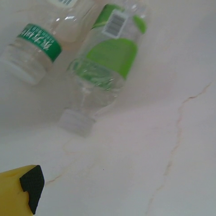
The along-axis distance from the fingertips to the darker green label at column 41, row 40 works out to 109 mm.
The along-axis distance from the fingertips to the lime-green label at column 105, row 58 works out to 104 mm.
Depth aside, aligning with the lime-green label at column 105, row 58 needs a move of 23 mm to the left and 41 mm up.
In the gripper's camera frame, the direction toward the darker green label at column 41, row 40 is up.
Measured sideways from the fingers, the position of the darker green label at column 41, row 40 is 85 mm to the left.
